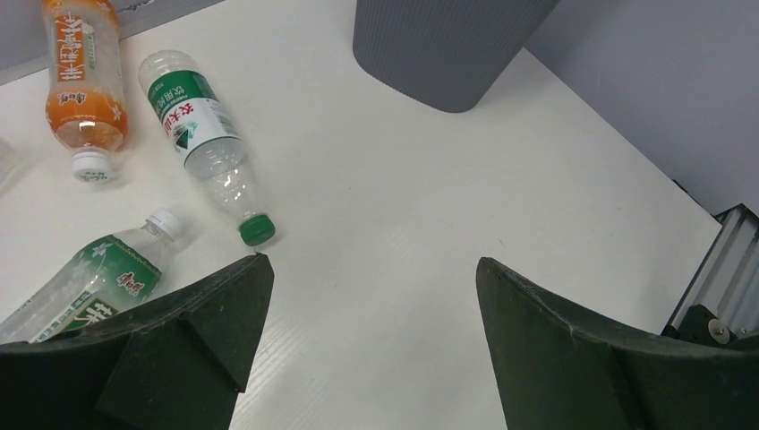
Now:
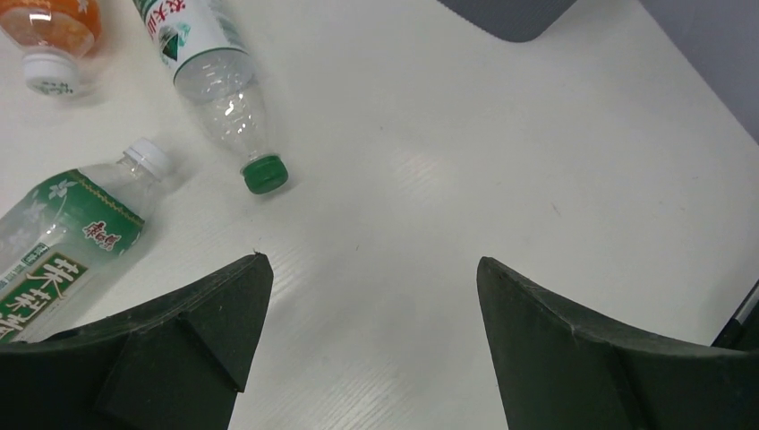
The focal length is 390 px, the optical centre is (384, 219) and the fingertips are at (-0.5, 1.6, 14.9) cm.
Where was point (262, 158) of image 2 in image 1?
[254, 217]
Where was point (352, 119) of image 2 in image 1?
[325, 182]
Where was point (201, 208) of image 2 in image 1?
[206, 261]
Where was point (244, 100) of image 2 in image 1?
[239, 174]
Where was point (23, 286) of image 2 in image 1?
[71, 325]
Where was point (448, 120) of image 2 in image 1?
[404, 178]
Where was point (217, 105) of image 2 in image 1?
[217, 179]
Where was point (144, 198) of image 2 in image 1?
[162, 255]
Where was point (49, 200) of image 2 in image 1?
[92, 258]
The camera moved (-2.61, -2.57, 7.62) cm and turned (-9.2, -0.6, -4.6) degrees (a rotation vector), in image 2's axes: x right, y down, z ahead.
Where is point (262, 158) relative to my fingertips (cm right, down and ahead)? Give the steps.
In image 1: (254, 217)
Lens distortion: small
With the camera's turn undone = (254, 217) rotated by (9.2, 0.6, 4.6) degrees = (260, 143)
Disparity in y = 143 - 158 = -15 px
Pixels from centre = 143 - 219 = -76 px
Depth = (focal length * move down - pixels from centre * move ahead) / disparity = (390 * (-2.57) - (-76) * 7.62) / (-15) = (-1002.3 - (-579.12)) / (-15) = -423.18 / (-15) = 28.2 cm
Right of the camera = (x - centre x) * depth / focal length = (262 - 384) * 28.2 / 390 = -8.8 cm
Down from the camera = (y - centre y) * depth / focal length = (158 - 219) * 28.2 / 390 = -4.4 cm
Offset = (right, down, depth) - fingertips = (-8.8, -4.4, 28.2) - (-0.5, 1.6, 14.9) = (-8.3, -6.0, 13.3) cm
Between the fingers? no
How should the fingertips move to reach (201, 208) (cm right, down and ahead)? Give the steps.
In image 1: (206, 261)
Lens distortion: small
With the camera's turn undone = (206, 261) rotated by (9.2, 0.6, 4.6) degrees = (211, 184)
Disparity in y = 184 - 208 = -24 px
Pixels from centre = 184 - 219 = -35 px
Depth = (focal length * move down - pixels from centre * move ahead) / disparity = (390 * (-2.57) - (-35) * 7.62) / (-24) = (-1002.3 - (-266.7)) / (-24) = -735.6 / (-24) = 30.7 cm
Right of the camera = (x - centre x) * depth / focal length = (201 - 384) * 30.7 / 390 = -14.4 cm
Down from the camera = (y - centre y) * depth / focal length = (208 - 219) * 30.7 / 390 = -0.9 cm
Offset = (right, down, depth) - fingertips = (-14.4, -0.9, 30.7) - (-0.5, 1.6, 14.9) = (-13.9, -2.5, 15.8) cm
Between the fingers? no
